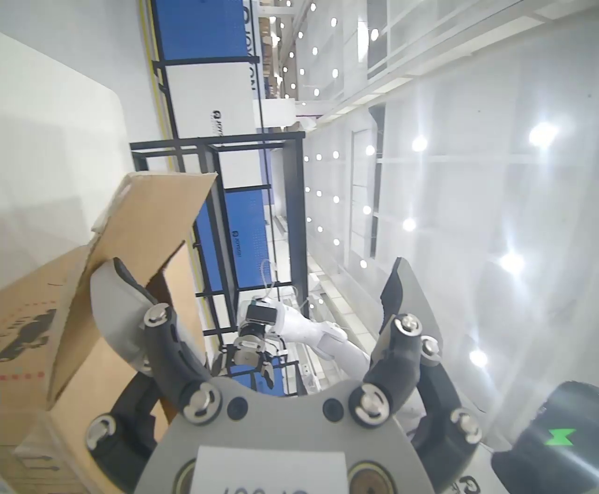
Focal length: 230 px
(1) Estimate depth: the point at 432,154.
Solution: Close to 13.4 ft.
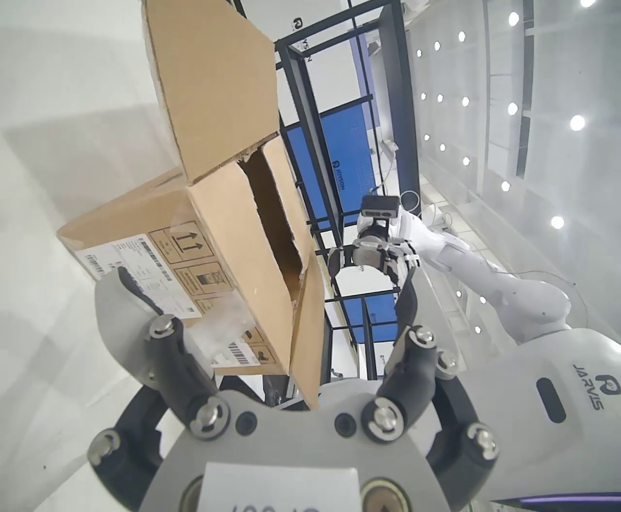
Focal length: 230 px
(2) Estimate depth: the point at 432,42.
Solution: Close to 14.3 ft.
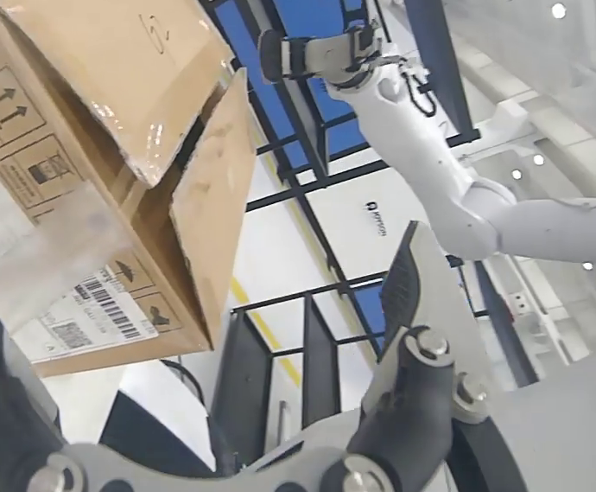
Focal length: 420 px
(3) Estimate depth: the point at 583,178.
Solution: Close to 16.6 ft.
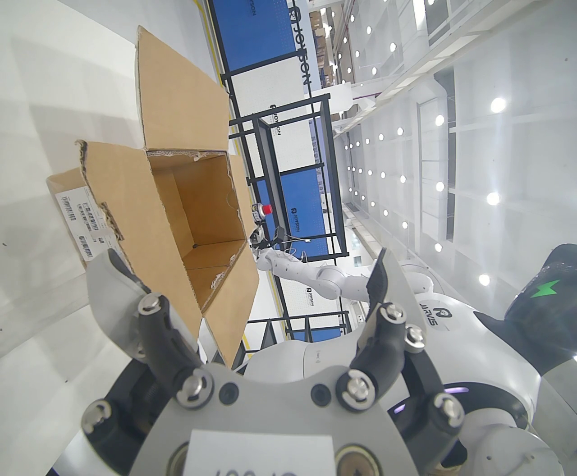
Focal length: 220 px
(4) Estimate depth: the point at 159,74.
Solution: Close to 0.8 ft.
